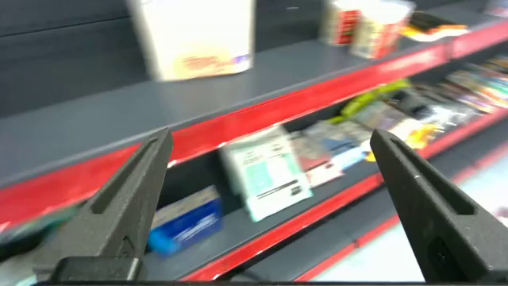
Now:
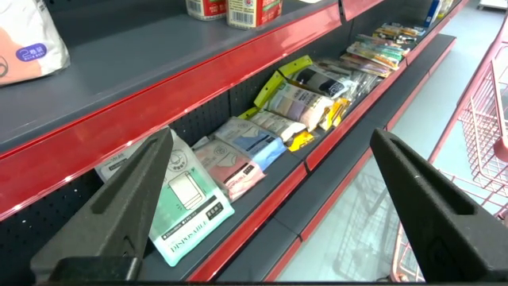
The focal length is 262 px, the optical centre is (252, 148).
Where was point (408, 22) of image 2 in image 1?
out of view
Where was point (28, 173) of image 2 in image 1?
[234, 126]
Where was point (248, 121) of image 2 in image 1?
[335, 127]
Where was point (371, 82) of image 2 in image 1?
[471, 115]
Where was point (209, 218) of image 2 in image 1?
[292, 194]
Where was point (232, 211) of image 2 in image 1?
[310, 195]
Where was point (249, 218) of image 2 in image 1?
[321, 205]
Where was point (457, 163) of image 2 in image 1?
out of view
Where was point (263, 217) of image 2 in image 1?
[332, 208]
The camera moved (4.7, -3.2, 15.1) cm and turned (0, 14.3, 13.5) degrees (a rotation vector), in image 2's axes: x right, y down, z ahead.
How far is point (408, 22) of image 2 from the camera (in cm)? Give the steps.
Same point in image 1: out of view, so can't triangulate
Estimated depth ≈ 143.2 cm
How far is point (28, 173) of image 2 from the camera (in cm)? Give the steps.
Same point in image 1: (234, 126)
Lens distortion: small
With the camera's turn undone = (234, 126) rotated by (0, -14.3, -13.5) degrees = (161, 138)
Shift in x = 161 - 28 = 133 px
Pixels from centre = 161 - 252 = -91 px
Depth = (focal length · move right - pixels from centre · move ahead) / shift = (262 · 4.7 - (-91) · 15.1) / 133 = (1231.4 - (-1374.1)) / 133 = 2605.5 / 133 = 19.6 cm
